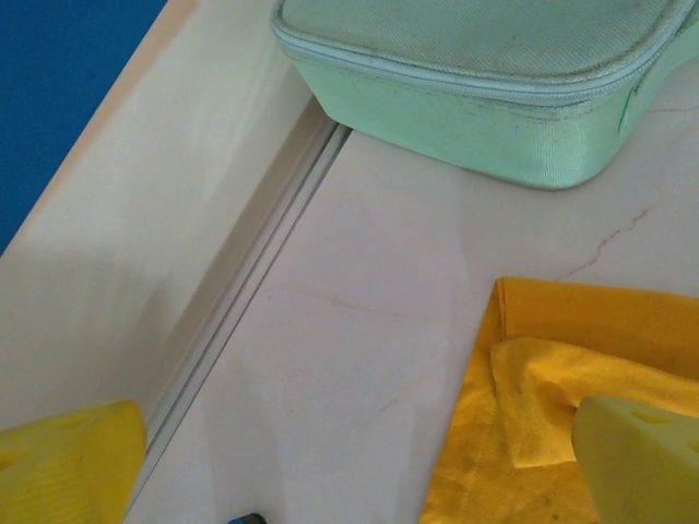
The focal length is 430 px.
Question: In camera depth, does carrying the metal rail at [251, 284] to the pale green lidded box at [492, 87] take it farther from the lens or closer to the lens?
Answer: Closer

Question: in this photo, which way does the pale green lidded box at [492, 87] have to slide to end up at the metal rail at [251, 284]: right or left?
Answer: Left

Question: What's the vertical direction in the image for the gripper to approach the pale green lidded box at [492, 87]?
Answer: Up

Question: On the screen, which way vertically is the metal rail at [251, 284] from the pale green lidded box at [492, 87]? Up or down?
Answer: Down

